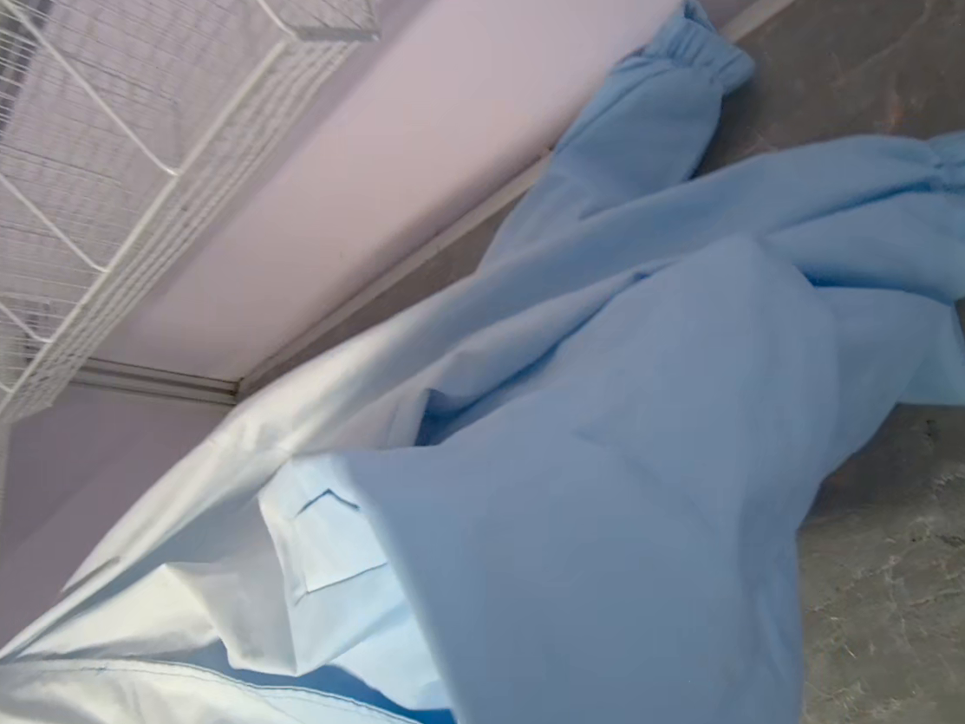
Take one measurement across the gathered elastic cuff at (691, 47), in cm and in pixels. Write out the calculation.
Physical span ≈ 6.9 cm
Edge pixels: (664, 24), (737, 87)
Span in the image = sqrt((737 - 664)^2 + (87 - 24)^2) = 96 px
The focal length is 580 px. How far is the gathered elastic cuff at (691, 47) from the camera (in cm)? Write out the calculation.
Depth = focal length * physical span / span in the image = 580 * 6.9 / 96 = 41.7 cm
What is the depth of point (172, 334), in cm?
76.7
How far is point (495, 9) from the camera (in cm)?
40.8
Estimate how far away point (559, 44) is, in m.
0.44
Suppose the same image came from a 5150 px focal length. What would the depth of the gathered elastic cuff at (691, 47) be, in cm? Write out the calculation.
Depth = focal length * physical span / span in the image = 5150 * 6.9 / 96 = 370.2 cm
